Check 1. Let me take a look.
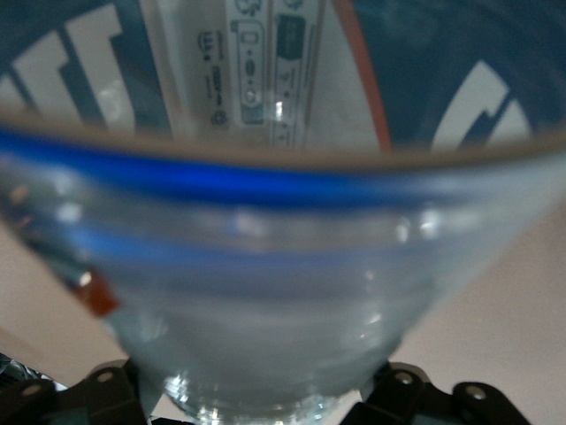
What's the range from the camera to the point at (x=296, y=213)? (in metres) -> 0.21 meters
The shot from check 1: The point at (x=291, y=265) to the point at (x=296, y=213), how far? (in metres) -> 0.03 meters
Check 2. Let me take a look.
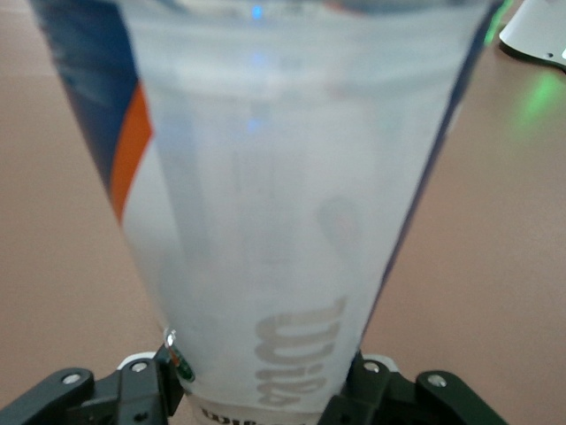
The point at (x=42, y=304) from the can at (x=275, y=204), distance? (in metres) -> 0.24 meters
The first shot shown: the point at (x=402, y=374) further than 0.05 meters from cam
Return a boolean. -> True
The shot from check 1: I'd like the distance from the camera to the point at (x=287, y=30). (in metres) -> 0.20 meters
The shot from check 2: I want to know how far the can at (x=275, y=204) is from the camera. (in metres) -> 0.06 meters
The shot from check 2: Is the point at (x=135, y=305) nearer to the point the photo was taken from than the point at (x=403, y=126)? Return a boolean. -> False
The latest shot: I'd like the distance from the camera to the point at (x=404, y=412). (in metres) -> 0.10 meters
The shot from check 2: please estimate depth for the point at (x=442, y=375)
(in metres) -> 0.11 meters
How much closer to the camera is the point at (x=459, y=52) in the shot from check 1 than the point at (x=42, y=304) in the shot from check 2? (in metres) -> 0.03 meters
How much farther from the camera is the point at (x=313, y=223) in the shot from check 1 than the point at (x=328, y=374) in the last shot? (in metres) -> 0.10 meters
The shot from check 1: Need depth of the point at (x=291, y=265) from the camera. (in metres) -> 0.21 meters
